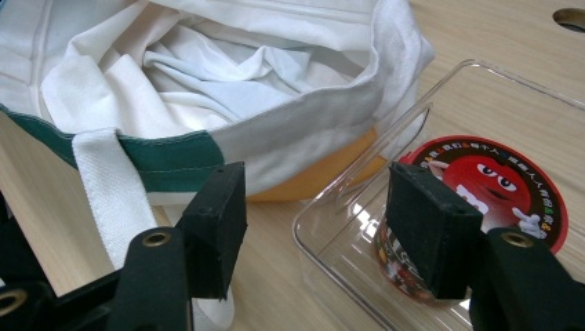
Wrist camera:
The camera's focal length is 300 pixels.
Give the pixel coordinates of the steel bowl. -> This image doesn't seem to have a steel bowl in it.
Give me the depth of the red container. -> ~12.6 centimetres
